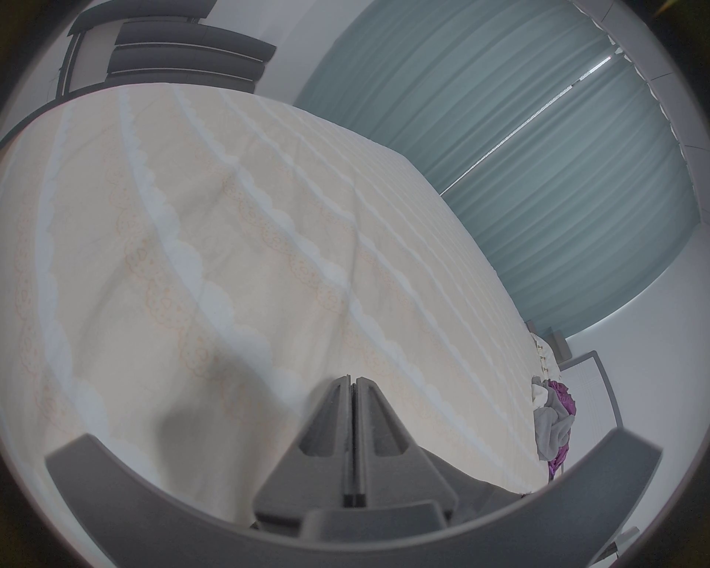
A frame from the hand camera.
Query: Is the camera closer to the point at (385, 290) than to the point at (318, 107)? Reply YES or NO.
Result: YES
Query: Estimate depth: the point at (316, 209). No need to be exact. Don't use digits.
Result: one hundred seventy-nine millimetres
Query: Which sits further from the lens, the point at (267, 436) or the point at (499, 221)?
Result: the point at (499, 221)
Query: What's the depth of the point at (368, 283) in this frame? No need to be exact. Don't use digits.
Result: one hundred seventy millimetres
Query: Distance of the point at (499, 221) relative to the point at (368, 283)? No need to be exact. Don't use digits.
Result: one thousand four hundred ninety-seven millimetres
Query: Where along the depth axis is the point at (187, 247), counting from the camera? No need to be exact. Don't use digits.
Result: eighty-six millimetres
